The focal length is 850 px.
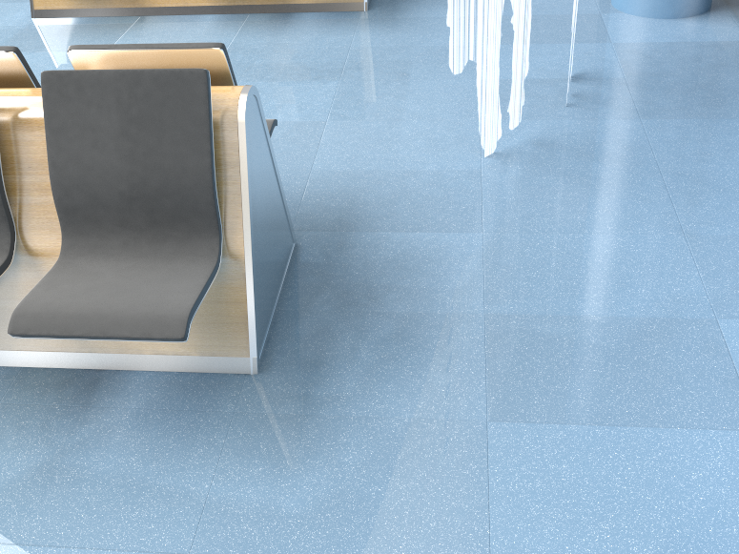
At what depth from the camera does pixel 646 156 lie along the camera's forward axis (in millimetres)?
3630

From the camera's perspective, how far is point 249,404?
2.52 m

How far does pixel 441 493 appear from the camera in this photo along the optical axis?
2.22 metres

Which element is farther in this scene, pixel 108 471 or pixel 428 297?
pixel 428 297

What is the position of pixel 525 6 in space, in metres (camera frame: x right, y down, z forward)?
(0.65, -1.12, 3.47)

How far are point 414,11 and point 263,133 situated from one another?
2991mm

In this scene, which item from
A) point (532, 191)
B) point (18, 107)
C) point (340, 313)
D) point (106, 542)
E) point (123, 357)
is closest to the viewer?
point (106, 542)

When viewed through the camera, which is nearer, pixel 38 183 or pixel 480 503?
pixel 480 503

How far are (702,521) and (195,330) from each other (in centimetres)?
151

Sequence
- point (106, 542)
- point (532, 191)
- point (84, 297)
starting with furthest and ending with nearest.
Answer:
point (532, 191) > point (84, 297) > point (106, 542)

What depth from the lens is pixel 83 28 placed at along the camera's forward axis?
5.41 metres

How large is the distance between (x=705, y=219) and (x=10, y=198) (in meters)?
2.45

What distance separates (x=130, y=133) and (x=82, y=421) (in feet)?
2.83

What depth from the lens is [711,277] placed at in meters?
2.92

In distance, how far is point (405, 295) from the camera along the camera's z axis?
2923mm

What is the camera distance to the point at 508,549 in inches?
81.7

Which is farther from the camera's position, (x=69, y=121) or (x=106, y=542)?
(x=69, y=121)

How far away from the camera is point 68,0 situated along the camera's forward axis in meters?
5.57

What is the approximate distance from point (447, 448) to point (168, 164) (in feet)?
3.68

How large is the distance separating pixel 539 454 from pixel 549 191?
1.42 metres

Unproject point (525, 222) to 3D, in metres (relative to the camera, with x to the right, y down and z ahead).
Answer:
(0.60, -0.21, 3.26)

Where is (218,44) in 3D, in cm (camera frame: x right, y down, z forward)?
(-45, -69, 249)

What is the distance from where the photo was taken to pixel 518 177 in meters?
3.54
